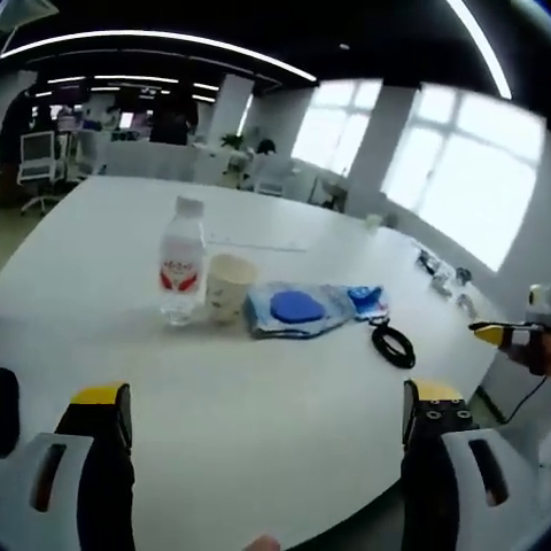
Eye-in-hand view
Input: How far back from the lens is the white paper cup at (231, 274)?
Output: Looking through the camera, the white paper cup at (231, 274) is about 33.7 centimetres away.
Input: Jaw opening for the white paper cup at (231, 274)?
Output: The estimated width of the white paper cup at (231, 274) is 5.4 centimetres.
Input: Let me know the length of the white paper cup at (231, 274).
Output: Tip to tip, the white paper cup at (231, 274) measures about 10.1 centimetres.
